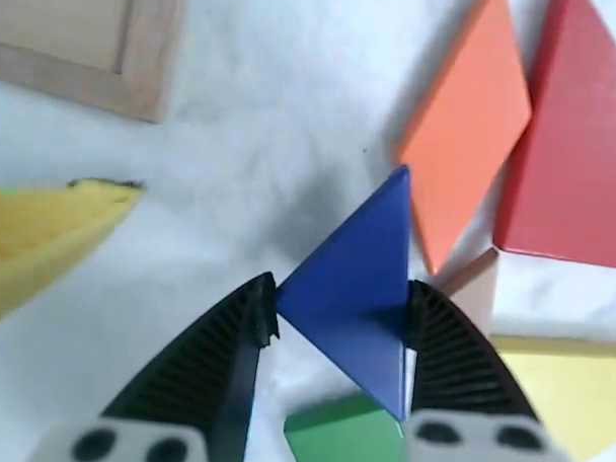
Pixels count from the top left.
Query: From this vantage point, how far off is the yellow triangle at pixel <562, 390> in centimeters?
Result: 12.7 centimeters
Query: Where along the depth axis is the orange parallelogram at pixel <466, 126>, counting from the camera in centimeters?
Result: 11.2 centimeters
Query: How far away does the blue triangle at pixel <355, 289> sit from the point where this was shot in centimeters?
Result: 11.0 centimeters
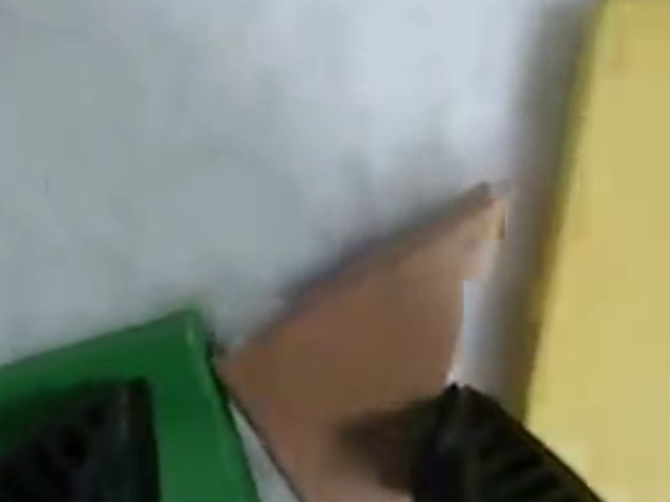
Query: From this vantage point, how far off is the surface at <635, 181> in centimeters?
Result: 11.5 centimeters
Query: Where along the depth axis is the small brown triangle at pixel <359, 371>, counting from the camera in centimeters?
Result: 11.8 centimeters
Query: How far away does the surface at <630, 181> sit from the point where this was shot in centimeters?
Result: 11.5 centimeters
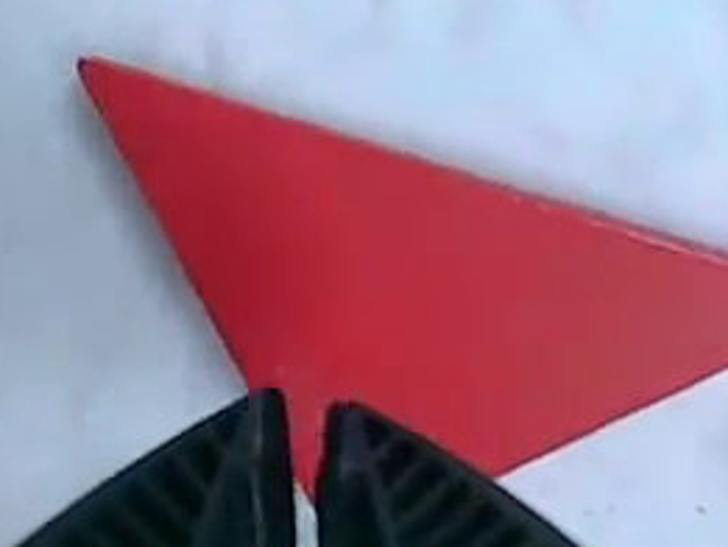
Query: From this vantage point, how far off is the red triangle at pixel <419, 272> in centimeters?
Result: 14.7 centimeters
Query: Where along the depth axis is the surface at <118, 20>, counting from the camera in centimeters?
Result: 15.4 centimeters
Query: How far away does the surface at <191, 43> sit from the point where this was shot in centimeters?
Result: 15.4 centimeters
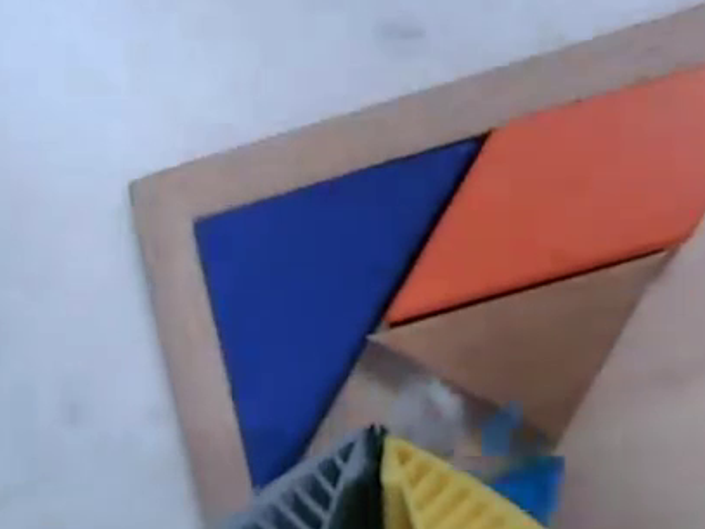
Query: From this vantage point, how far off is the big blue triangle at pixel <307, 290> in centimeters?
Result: 12.8 centimeters
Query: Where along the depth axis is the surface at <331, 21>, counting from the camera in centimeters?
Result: 14.1 centimeters
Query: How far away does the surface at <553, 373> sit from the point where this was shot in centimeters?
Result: 12.3 centimeters
